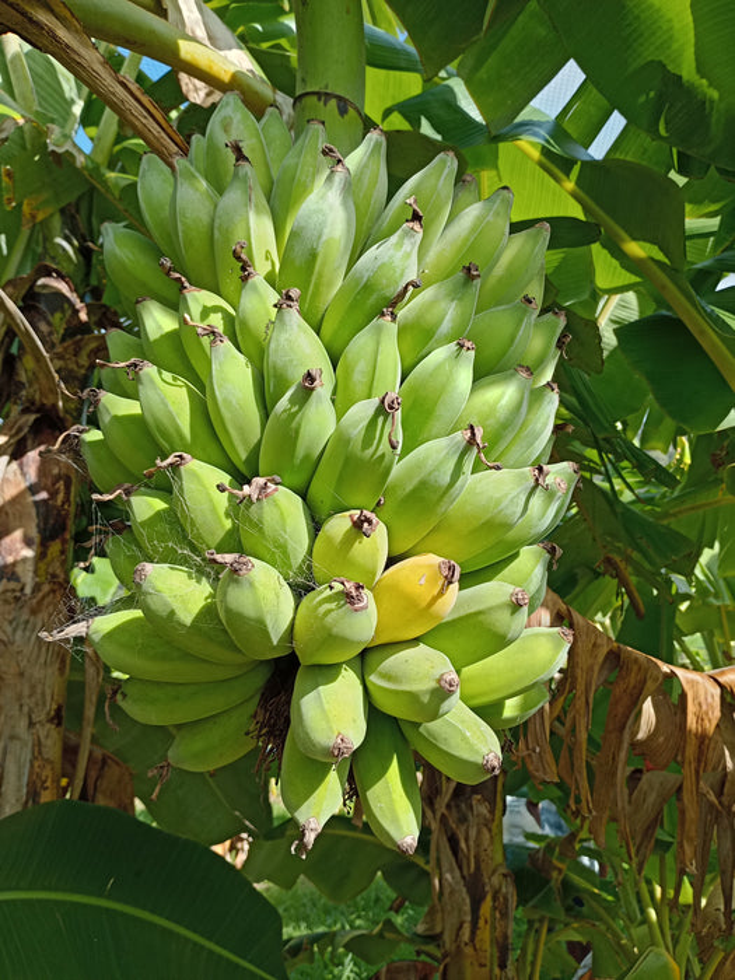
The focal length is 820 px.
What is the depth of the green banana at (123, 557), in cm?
90.0
